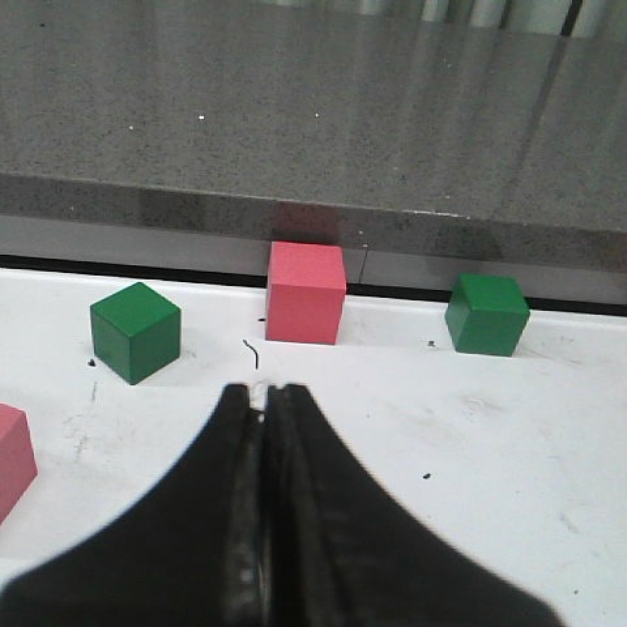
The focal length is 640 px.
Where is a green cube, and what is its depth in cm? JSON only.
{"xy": [136, 325], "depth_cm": 45.7}
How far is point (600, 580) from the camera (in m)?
0.39
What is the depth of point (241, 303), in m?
0.56
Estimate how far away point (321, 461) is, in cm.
8.9
